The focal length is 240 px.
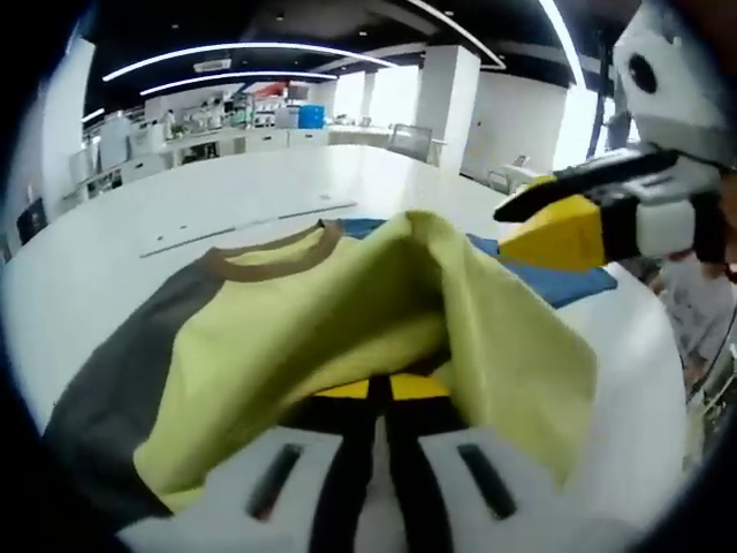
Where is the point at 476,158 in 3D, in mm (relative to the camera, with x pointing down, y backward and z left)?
(-2415, -4564, -2145)

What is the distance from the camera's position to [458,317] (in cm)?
9.1

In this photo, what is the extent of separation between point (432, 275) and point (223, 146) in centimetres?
495.9

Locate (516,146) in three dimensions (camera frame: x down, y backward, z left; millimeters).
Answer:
(-2446, -3802, -2772)

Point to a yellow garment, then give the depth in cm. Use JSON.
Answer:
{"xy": [299, 334], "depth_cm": 8.9}

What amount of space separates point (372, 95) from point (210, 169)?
623.9cm

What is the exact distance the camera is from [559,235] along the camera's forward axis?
79 mm

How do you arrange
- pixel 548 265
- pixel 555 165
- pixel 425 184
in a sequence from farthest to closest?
pixel 555 165 → pixel 425 184 → pixel 548 265

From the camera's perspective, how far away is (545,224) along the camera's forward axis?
0.268ft

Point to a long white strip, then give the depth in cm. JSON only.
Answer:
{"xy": [229, 229], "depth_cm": 23.5}

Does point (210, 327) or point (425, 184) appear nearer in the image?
point (210, 327)

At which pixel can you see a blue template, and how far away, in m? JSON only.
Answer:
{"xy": [557, 283], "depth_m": 0.224}

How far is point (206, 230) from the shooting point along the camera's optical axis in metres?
0.226

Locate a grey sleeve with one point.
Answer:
[111, 380]

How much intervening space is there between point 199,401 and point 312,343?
7.4 cm

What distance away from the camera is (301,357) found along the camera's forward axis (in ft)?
0.297

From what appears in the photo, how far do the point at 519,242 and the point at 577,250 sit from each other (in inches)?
1.10

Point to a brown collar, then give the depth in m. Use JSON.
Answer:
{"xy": [271, 259], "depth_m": 0.194}

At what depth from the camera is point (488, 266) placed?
0.108 metres

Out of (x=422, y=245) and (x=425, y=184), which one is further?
(x=425, y=184)

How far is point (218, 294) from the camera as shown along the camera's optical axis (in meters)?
0.148

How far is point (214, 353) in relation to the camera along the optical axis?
111mm
